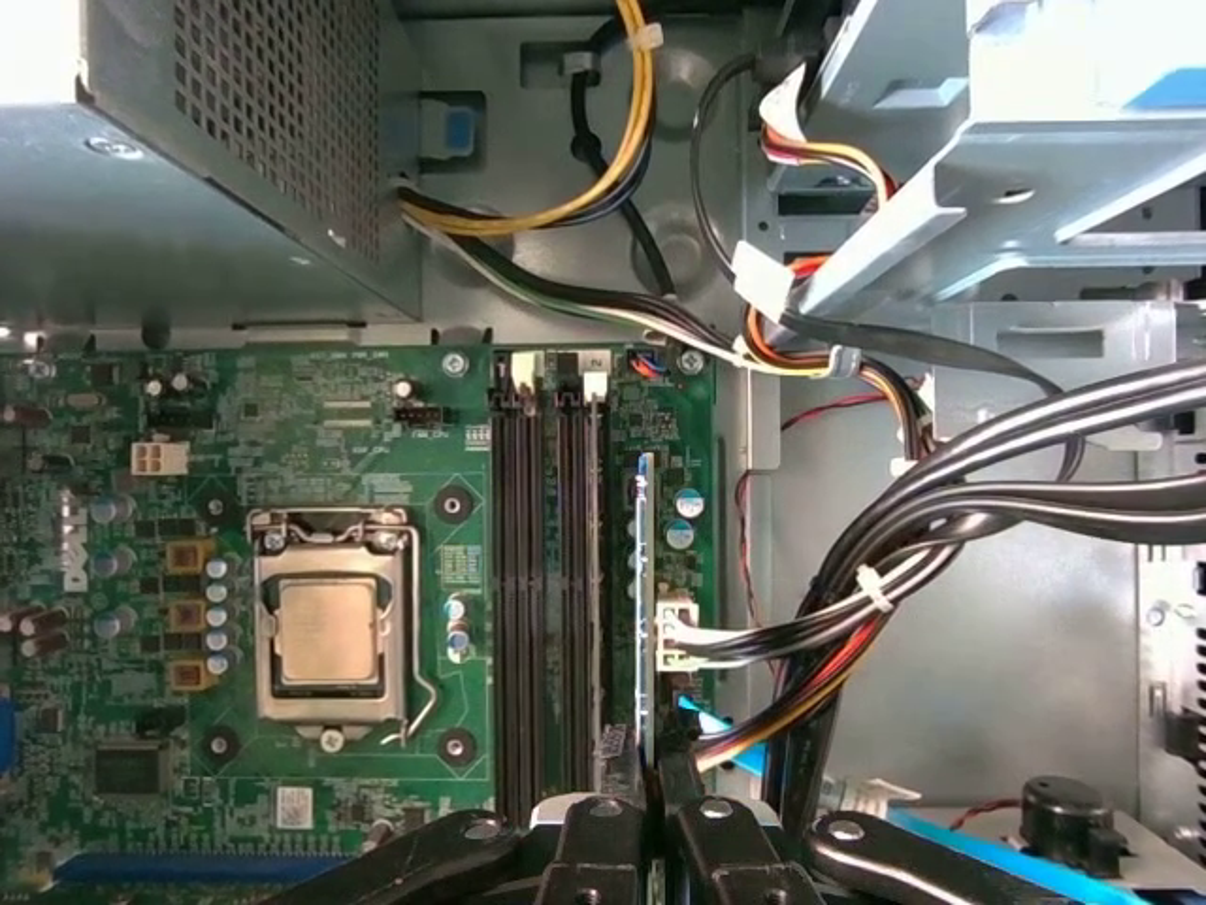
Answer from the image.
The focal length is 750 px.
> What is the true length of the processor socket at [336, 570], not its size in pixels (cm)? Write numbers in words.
seven centimetres
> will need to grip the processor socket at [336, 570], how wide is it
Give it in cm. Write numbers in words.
five centimetres
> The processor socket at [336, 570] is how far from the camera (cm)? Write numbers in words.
twenty-three centimetres
